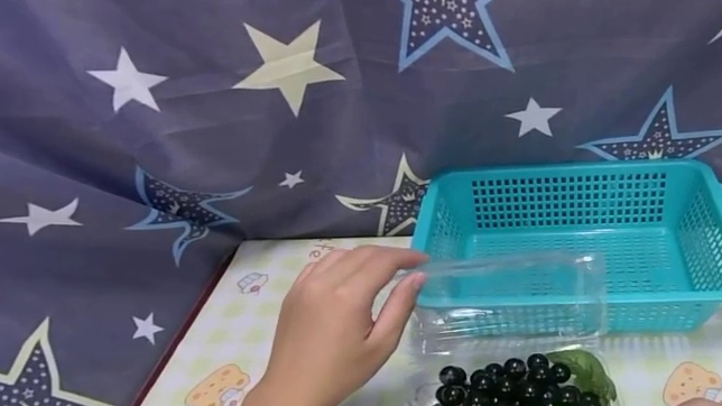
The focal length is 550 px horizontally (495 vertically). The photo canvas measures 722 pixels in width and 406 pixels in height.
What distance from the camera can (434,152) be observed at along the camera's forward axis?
67.9 centimetres

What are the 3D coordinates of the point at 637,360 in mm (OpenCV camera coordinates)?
(287, 181, 511)

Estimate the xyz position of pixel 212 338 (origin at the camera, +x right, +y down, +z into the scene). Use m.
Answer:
(-0.182, 0.192, 0.739)

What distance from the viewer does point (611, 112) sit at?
0.605 m

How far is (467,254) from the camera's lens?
2.428 feet

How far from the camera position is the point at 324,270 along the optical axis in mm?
409

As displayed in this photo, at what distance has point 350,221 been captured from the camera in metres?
0.829

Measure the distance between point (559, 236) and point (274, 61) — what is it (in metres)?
0.410

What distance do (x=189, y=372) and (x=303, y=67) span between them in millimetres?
407

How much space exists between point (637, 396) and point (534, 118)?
36.1 centimetres

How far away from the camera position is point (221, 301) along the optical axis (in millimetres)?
785

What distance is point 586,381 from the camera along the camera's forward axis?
480 millimetres

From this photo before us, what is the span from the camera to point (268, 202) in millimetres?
794

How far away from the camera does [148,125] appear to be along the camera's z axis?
65.1 centimetres

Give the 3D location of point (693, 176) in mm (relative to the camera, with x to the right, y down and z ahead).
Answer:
(409, -44, 618)
